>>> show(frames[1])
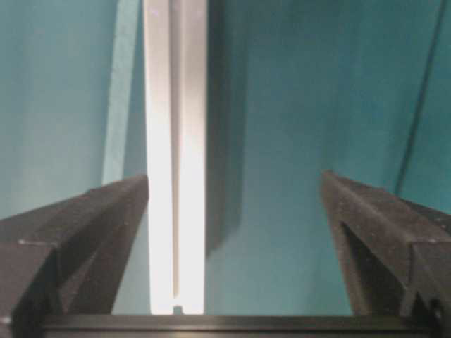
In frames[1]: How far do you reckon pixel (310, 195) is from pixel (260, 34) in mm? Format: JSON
{"result_mm": 107}
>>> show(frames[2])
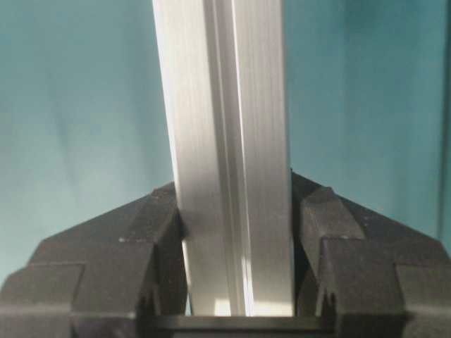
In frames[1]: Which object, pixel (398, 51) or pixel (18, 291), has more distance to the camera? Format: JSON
{"result": "pixel (398, 51)"}
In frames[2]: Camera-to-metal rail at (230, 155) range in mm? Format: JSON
{"result_mm": 117}
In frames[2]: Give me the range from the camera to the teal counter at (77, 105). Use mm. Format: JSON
{"result_mm": 397}
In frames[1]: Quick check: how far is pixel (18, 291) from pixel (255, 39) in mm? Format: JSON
{"result_mm": 227}
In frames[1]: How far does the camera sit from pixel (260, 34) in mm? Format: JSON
{"result_mm": 271}
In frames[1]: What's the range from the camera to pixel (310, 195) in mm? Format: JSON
{"result_mm": 300}
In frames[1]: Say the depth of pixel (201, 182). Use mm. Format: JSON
{"result_mm": 260}
